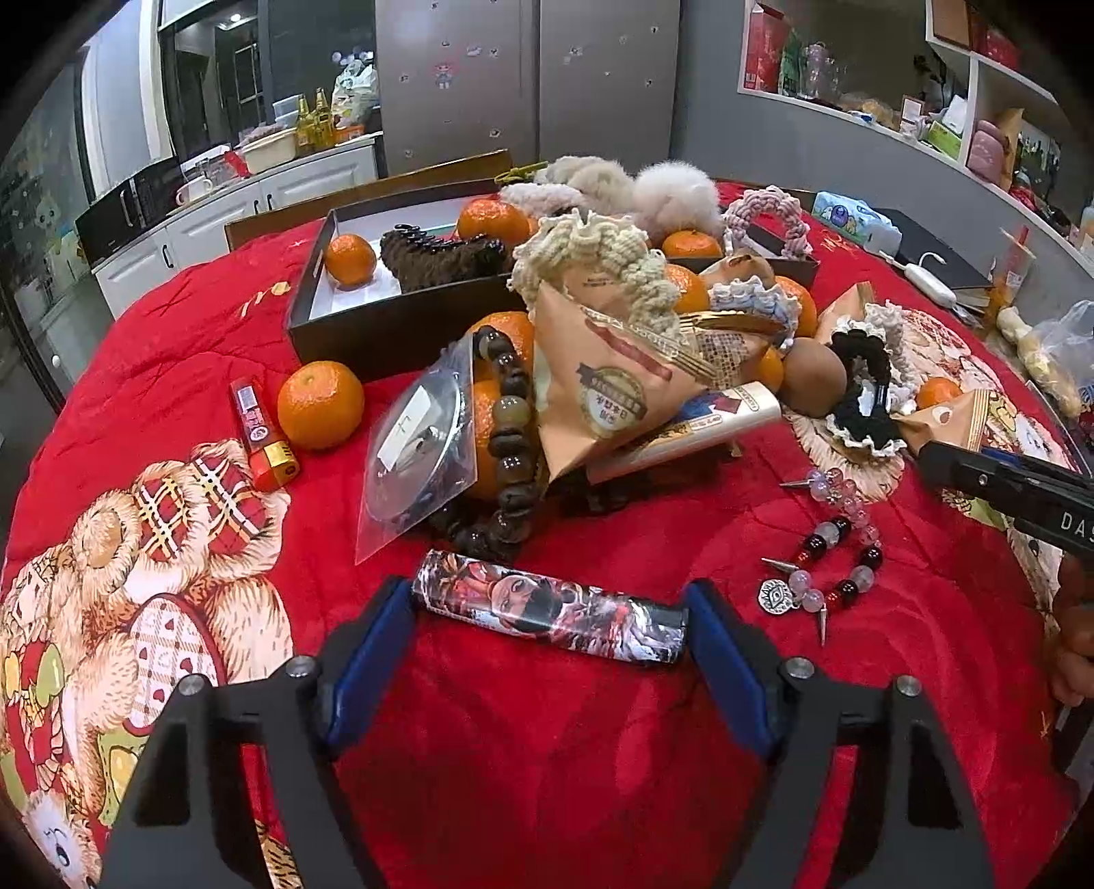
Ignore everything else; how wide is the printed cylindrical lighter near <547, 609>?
17 mm
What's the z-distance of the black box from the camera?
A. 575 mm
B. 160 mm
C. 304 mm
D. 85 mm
B
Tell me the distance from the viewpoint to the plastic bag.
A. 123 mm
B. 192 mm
A
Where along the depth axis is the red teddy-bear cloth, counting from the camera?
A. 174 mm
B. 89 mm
B
